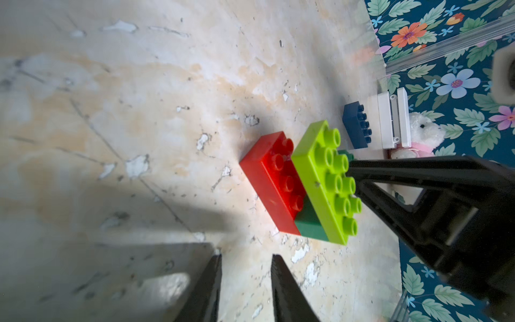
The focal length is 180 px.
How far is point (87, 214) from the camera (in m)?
0.063
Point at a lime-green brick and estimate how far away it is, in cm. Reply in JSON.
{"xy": [320, 165], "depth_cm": 8.7}
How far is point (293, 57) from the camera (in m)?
0.174
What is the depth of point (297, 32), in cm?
18.4
